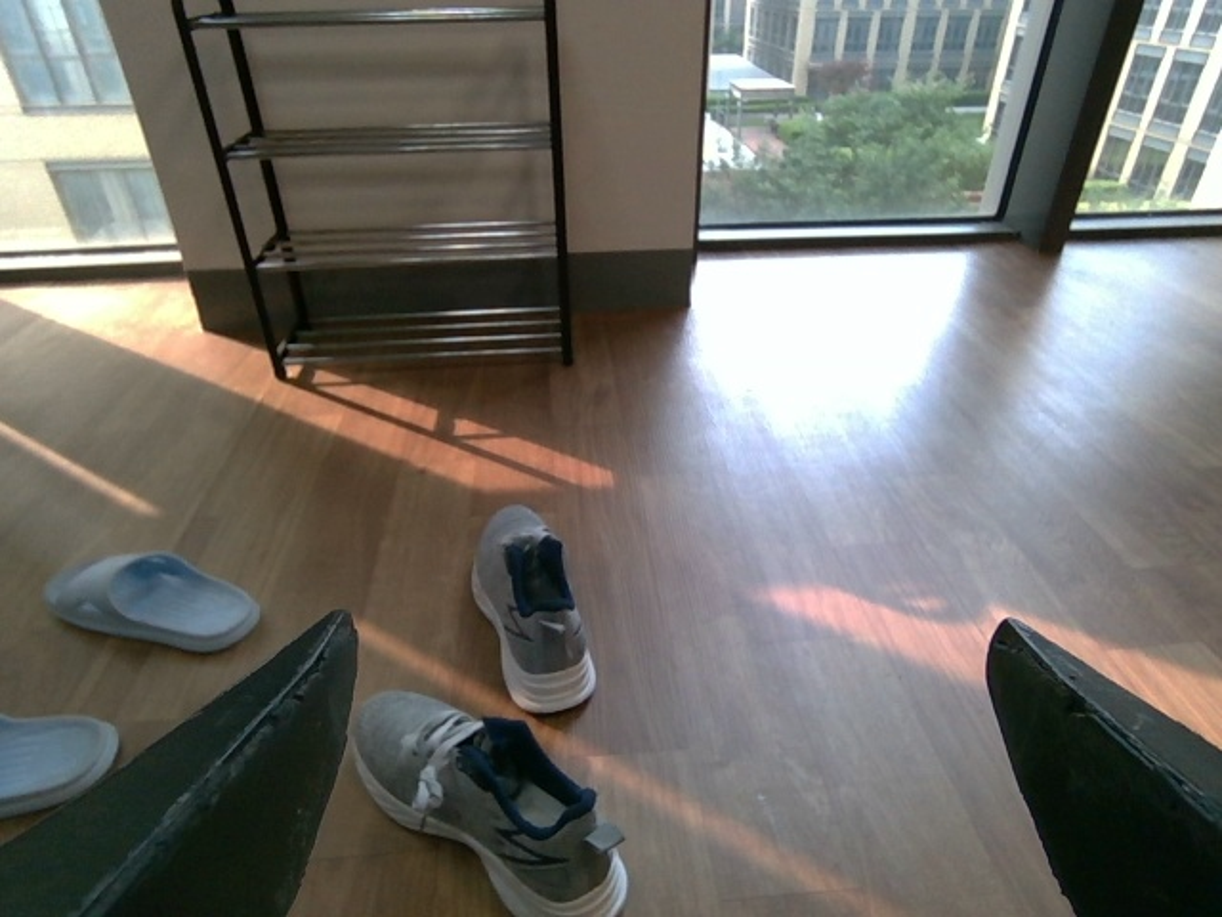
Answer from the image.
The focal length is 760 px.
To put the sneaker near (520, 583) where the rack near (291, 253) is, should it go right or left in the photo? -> Left.
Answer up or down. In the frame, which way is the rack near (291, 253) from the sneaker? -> Up.
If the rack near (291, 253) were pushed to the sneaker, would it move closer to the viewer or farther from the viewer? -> Closer.
